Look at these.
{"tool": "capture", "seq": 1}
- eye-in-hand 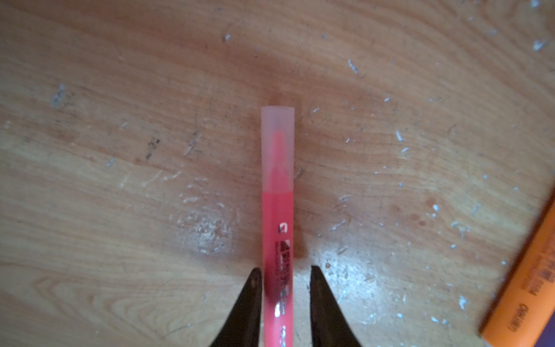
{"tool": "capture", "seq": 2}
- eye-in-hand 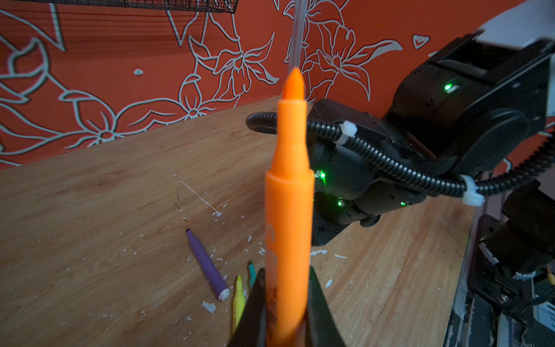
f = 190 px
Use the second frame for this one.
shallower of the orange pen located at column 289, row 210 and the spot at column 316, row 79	the orange pen located at column 289, row 210
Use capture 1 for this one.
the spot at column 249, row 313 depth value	0.070 metres
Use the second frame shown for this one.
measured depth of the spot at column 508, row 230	0.311 metres
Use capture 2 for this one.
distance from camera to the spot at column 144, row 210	0.346 metres
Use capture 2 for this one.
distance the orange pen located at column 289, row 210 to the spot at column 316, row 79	0.864 metres
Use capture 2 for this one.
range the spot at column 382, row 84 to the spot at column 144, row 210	0.737 metres
